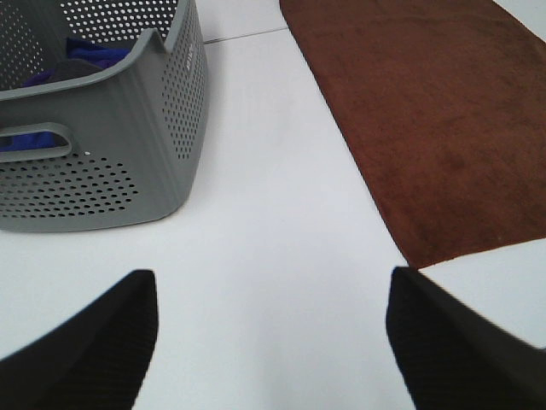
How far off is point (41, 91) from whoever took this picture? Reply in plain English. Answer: Looking through the camera, point (41, 91) is about 30.4 cm away.
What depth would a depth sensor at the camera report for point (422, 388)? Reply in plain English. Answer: Point (422, 388) has a depth from the camera of 9.9 cm.
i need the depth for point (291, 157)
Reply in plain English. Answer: The distance between the camera and point (291, 157) comes out to 51.1 cm.
